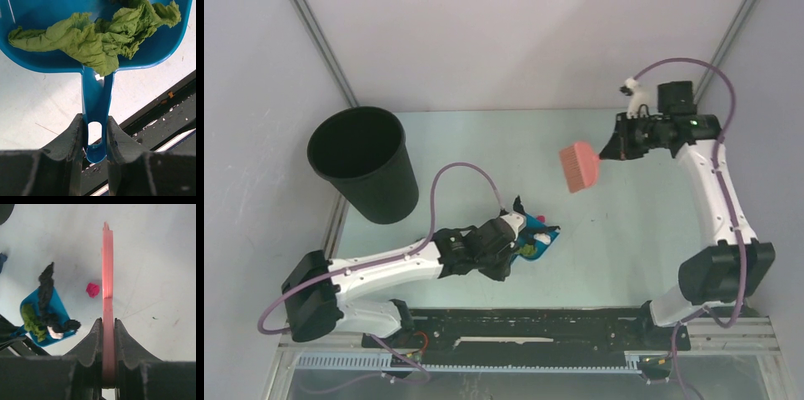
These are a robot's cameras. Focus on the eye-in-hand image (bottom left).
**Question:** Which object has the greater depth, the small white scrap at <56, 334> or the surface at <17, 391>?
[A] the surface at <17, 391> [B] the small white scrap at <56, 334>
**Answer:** B

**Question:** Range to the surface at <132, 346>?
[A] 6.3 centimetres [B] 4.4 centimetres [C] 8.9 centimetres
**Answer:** C

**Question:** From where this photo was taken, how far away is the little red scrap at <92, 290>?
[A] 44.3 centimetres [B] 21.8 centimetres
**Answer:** A

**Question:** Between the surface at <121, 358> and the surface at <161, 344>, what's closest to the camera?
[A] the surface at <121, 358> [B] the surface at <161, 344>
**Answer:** A

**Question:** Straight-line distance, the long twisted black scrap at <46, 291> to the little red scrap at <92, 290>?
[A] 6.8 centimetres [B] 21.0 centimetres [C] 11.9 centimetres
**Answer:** C

